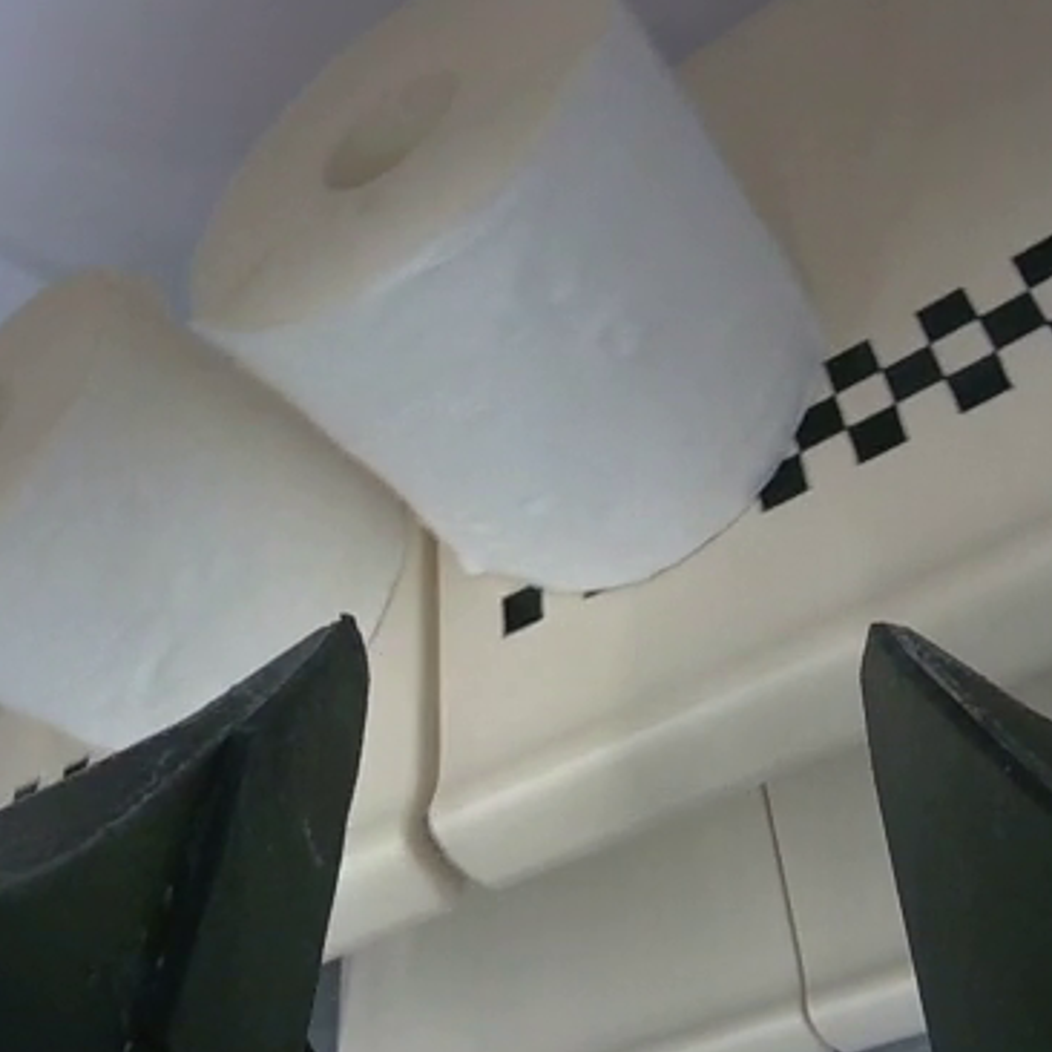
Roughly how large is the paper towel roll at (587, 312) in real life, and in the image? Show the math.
Physical span ≈ 14.3 cm
Edges: (322, 76), (768, 473)
Span in pixels = √((768 - 322)² + (473 - 76)²) = 597 px
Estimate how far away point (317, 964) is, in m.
0.12
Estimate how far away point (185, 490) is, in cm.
27.2
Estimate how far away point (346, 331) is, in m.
0.20
